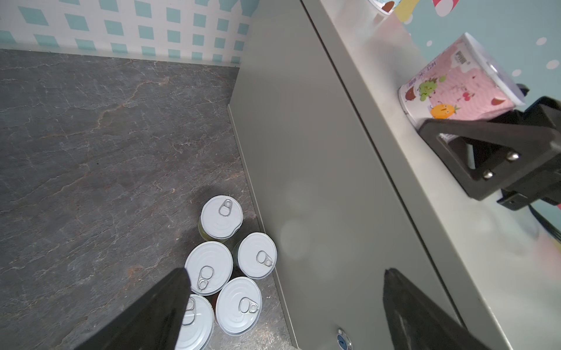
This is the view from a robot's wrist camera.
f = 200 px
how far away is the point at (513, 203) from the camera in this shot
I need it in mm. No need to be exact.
172 millimetres.

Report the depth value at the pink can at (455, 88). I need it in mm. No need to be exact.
165 millimetres.

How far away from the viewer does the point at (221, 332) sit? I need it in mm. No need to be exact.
340 millimetres.

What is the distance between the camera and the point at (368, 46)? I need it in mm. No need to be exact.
224 millimetres.

